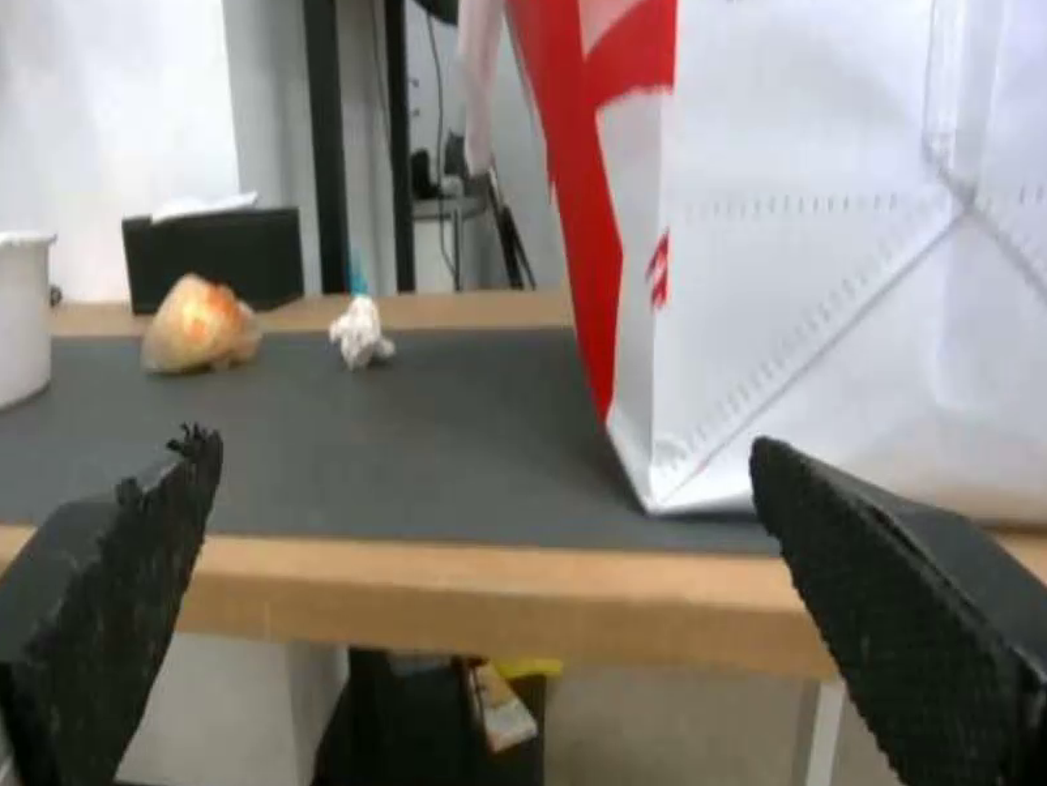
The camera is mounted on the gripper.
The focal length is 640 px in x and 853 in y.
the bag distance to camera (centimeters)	24
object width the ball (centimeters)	9
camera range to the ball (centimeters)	53
